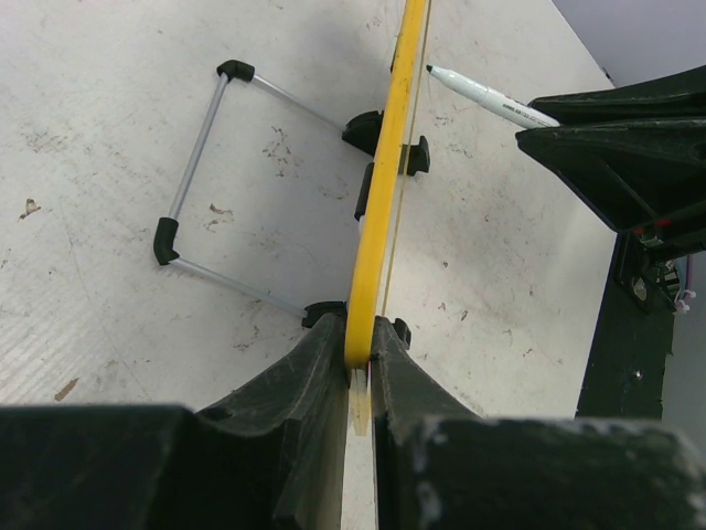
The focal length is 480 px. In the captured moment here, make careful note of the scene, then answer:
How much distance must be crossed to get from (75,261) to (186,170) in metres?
0.08

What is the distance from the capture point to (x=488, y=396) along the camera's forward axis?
1.235 feet

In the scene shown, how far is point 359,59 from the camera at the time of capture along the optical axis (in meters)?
0.40

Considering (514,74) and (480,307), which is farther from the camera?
(514,74)

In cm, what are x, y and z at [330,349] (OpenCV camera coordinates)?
(-0.5, 2.0, 11.3)

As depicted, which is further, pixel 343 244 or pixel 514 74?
pixel 514 74

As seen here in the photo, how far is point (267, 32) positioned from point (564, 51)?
0.45m

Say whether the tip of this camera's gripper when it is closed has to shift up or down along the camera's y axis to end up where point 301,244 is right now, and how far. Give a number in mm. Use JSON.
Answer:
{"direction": "up", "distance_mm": 32}

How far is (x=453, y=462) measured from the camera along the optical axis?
0.104 feet

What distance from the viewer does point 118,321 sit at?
9.90 inches

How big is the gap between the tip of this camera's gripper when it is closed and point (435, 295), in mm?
235

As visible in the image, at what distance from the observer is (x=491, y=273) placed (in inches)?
16.49

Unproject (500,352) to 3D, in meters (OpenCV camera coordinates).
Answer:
(0.125, 0.074, 0.398)

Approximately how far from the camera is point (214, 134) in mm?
310

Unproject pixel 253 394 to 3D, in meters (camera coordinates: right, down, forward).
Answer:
(-0.017, 0.023, 0.085)

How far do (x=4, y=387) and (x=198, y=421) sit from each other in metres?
0.24

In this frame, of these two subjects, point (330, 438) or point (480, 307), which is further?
point (480, 307)

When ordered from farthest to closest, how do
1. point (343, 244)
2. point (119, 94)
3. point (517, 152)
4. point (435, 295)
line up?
1. point (517, 152)
2. point (435, 295)
3. point (343, 244)
4. point (119, 94)

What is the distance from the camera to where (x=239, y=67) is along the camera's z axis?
0.33 m

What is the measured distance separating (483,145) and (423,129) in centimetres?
7.8

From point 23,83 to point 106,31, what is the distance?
0.06 m

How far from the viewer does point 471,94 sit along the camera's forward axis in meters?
0.23

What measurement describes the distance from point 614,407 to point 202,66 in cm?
47.7

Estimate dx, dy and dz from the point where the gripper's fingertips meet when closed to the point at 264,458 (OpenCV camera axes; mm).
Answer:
(-10, 0, -103)

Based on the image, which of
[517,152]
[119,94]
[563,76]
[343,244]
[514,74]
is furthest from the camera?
[563,76]

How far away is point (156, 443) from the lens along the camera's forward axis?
33 millimetres

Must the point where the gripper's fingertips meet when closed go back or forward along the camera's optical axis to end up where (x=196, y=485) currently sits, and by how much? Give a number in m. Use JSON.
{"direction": "back", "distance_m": 0.113}
